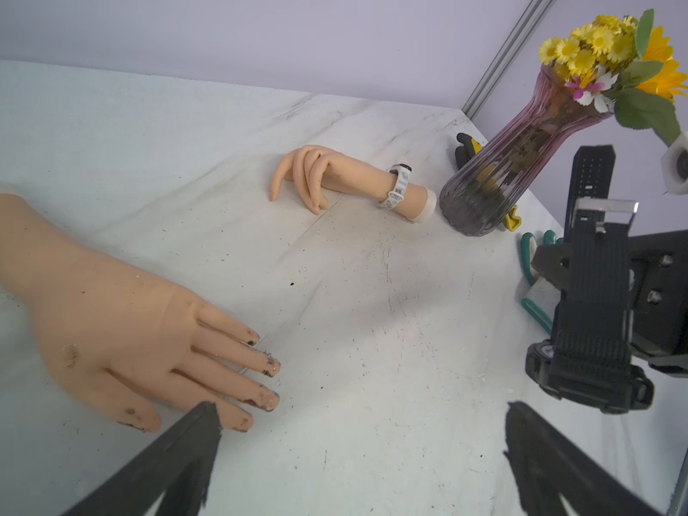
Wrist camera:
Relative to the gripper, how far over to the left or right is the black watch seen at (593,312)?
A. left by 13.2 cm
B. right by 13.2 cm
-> B
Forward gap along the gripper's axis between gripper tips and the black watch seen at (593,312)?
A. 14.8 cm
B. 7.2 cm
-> B
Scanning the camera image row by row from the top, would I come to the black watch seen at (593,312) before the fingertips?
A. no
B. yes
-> B
